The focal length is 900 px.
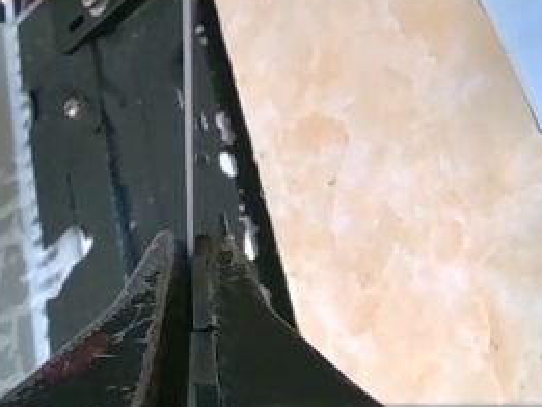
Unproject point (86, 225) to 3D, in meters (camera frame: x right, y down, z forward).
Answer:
(-0.079, 0.009, 0.381)

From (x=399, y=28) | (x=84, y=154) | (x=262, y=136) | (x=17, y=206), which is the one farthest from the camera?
(x=17, y=206)

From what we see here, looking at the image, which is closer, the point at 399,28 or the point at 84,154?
the point at 399,28

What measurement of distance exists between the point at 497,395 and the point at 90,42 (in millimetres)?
248

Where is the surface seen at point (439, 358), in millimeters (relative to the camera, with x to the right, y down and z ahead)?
(48, 44, 266)

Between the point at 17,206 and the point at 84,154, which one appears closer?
the point at 84,154

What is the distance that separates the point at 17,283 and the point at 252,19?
16.3cm

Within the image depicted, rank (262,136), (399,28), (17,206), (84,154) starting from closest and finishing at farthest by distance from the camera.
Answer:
(399,28)
(262,136)
(84,154)
(17,206)

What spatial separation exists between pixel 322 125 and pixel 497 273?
3.33 inches

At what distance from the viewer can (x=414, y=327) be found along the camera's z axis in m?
0.273

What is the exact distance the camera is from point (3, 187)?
1.411 ft

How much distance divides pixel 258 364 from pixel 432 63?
212mm

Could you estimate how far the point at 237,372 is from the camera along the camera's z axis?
0.089m

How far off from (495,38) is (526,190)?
49mm

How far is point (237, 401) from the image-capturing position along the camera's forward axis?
0.081 m

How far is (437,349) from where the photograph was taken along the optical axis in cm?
26.7

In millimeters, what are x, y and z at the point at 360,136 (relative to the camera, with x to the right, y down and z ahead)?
(29, -23, 301)

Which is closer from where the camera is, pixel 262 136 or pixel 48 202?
pixel 262 136

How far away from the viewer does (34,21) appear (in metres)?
0.445

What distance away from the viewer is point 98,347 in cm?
9.6

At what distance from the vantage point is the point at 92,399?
0.269 feet

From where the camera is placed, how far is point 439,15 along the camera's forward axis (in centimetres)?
28.9

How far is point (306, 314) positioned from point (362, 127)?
0.212 ft
